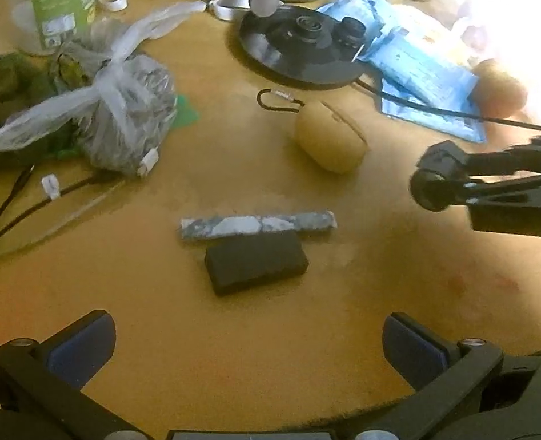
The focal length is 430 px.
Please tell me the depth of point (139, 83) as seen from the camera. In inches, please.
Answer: That's 12 in.
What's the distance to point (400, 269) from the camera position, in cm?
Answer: About 30 cm from the camera.
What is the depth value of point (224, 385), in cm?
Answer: Roughly 24 cm.
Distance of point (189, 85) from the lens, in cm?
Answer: Its depth is about 36 cm.
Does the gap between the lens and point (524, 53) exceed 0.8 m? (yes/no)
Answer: no
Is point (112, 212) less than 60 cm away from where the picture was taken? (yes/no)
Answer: yes
